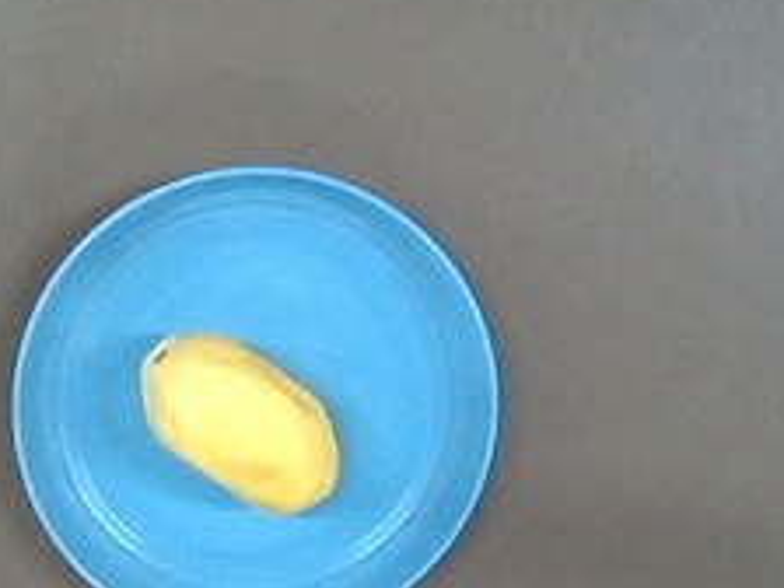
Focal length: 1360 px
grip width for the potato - 49 mm.
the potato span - 87 mm.
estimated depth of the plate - 561 mm.
